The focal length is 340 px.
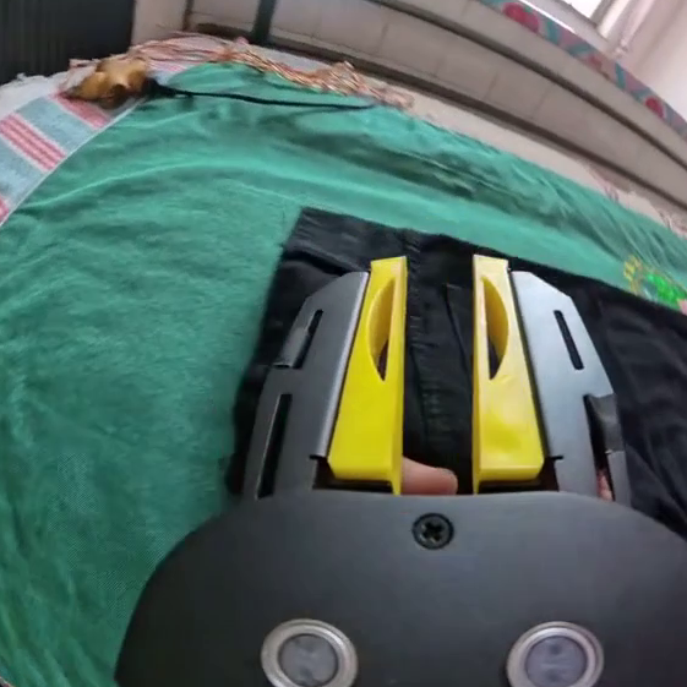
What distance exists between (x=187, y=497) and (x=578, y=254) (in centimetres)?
66.7

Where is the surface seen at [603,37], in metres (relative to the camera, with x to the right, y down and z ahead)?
(2.853, -3.536, 2.103)

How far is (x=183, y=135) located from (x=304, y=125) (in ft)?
0.648

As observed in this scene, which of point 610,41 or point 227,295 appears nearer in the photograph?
point 227,295

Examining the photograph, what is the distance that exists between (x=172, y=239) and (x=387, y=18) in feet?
4.471

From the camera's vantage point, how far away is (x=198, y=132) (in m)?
0.438

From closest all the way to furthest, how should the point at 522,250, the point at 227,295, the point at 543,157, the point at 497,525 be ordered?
the point at 497,525, the point at 227,295, the point at 522,250, the point at 543,157

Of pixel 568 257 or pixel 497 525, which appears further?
pixel 568 257

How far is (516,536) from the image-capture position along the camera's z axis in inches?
1.92

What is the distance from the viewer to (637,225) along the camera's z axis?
644 millimetres

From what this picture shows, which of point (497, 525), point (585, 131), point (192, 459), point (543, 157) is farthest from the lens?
point (585, 131)

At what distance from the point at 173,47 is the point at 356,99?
1.610 feet

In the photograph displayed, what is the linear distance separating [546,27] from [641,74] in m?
3.552

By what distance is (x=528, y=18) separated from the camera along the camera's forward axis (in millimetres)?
848

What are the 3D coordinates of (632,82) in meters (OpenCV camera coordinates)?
(1.372, -1.258, 0.932)

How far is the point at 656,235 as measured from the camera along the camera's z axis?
2.142ft

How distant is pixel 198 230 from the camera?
0.346 m

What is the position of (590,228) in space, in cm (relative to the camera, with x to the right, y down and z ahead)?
(52.5, -23.3, 57.6)

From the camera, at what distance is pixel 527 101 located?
1.188m

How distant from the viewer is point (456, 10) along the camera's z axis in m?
0.891

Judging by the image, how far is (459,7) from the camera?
879 millimetres

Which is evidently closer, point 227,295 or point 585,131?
point 227,295

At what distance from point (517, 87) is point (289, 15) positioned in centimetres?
108.6
